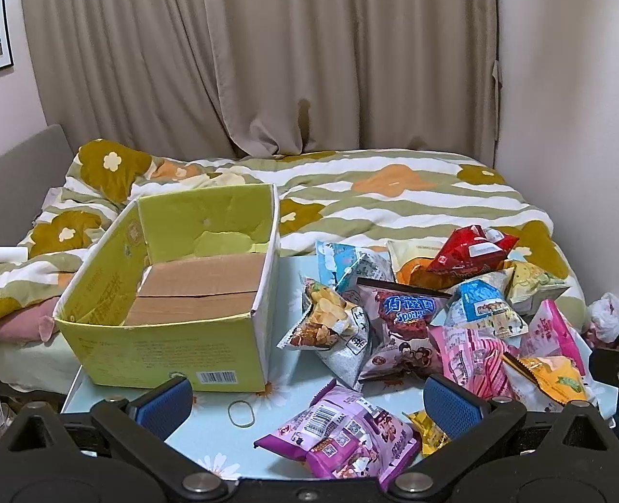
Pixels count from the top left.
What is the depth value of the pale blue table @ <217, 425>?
0.351 metres

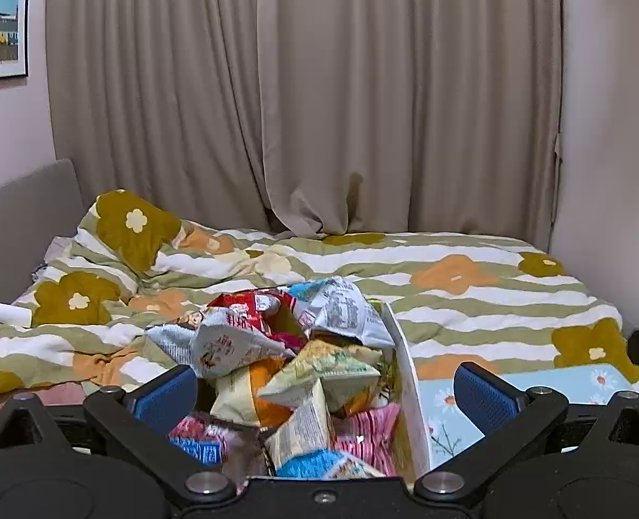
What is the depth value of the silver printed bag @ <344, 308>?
0.422 metres

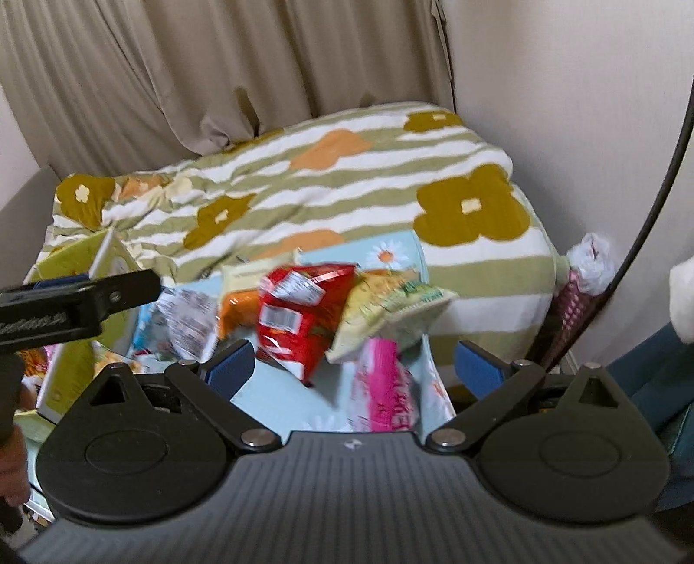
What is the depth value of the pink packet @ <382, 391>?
0.203 metres

